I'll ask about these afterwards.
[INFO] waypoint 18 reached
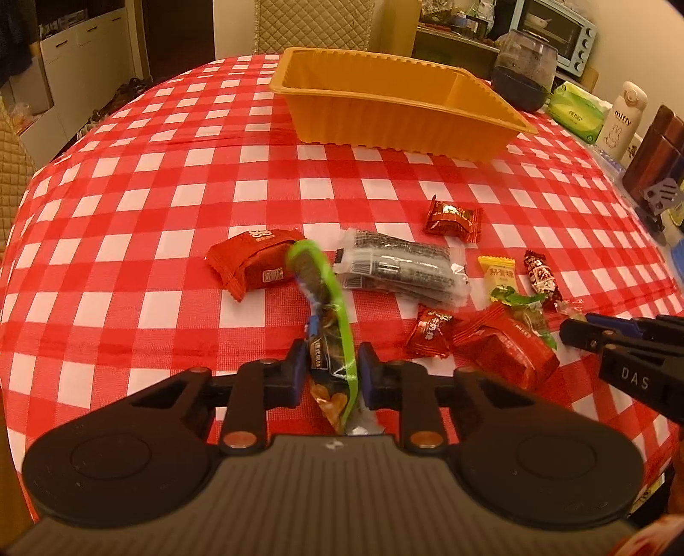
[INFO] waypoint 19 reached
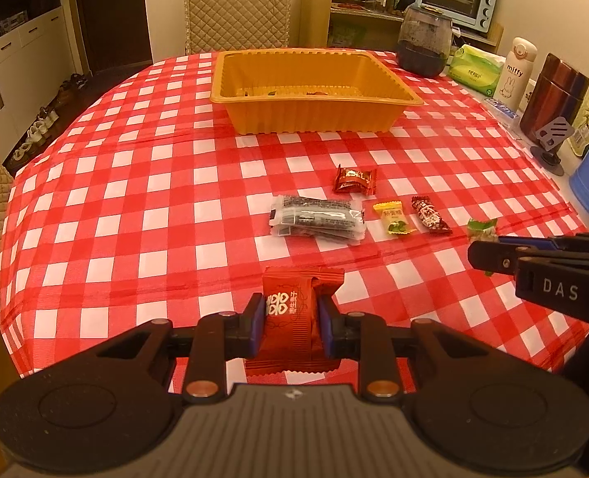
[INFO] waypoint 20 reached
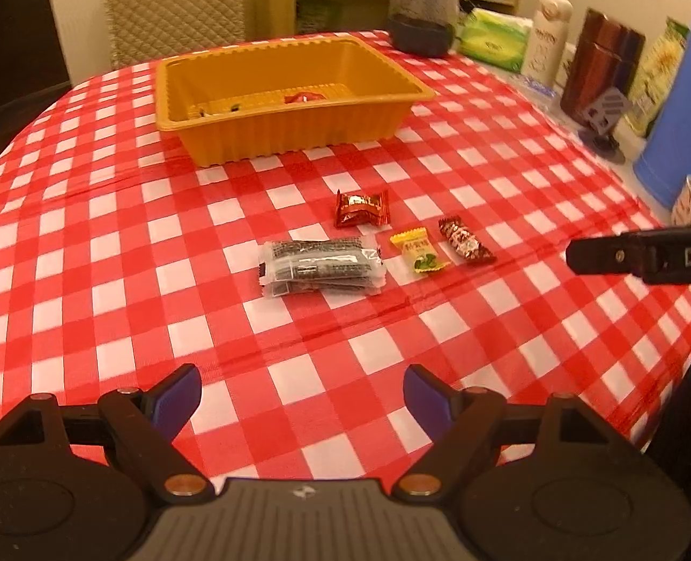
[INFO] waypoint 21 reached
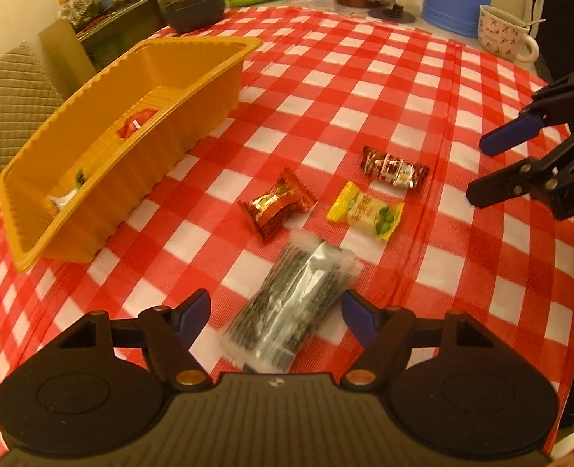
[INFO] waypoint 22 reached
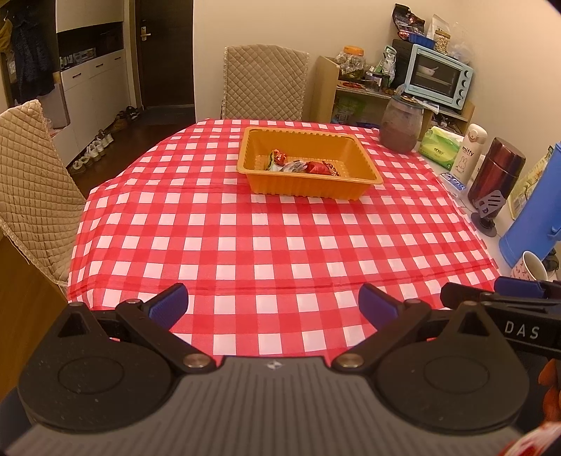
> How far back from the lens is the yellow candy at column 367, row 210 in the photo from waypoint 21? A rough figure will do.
18 cm
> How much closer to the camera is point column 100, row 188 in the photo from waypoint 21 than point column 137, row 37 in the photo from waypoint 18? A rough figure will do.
171 cm
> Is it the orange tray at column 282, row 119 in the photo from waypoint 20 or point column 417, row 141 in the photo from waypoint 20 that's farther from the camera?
point column 417, row 141 in the photo from waypoint 20
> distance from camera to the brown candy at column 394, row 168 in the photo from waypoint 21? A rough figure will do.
19 cm
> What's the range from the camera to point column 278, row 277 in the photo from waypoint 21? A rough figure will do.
16 cm
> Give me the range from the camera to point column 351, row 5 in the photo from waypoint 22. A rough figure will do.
107 cm
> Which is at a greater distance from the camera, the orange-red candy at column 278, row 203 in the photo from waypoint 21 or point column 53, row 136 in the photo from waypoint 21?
point column 53, row 136 in the photo from waypoint 21
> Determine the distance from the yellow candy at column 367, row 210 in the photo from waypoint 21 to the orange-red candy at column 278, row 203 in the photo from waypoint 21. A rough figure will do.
6 cm
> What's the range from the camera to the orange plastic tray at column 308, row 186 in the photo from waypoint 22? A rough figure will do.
48 cm
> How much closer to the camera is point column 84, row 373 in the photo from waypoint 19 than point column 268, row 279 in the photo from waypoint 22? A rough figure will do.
31 cm
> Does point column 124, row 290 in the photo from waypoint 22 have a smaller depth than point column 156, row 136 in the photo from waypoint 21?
nope
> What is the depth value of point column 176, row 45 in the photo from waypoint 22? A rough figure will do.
240 cm
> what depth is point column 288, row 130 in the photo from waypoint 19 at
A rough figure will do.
39 cm
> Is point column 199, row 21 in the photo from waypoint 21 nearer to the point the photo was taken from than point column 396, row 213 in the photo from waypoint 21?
nope
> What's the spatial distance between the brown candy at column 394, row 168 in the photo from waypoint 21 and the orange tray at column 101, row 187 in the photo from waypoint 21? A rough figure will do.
21 cm
